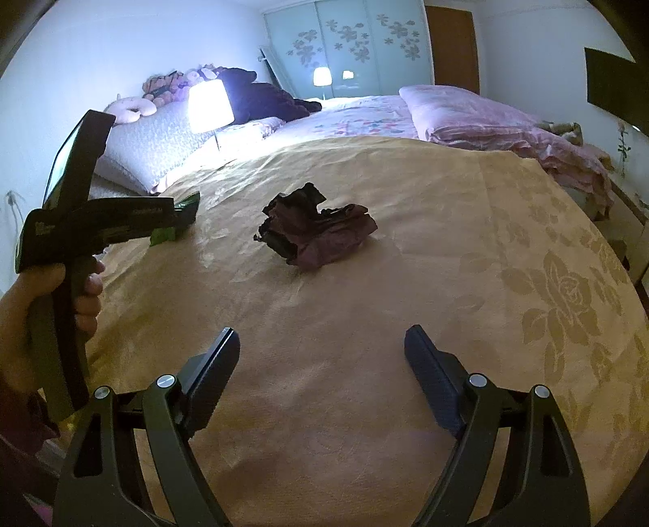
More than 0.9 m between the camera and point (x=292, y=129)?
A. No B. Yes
B.
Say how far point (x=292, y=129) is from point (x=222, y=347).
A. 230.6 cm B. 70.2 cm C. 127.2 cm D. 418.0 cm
C.
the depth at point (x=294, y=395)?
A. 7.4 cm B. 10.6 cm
B.
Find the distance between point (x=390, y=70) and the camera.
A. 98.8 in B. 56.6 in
A.
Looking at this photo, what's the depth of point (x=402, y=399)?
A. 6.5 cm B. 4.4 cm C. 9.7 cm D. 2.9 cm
C.
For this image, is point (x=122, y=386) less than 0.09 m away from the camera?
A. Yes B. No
B.
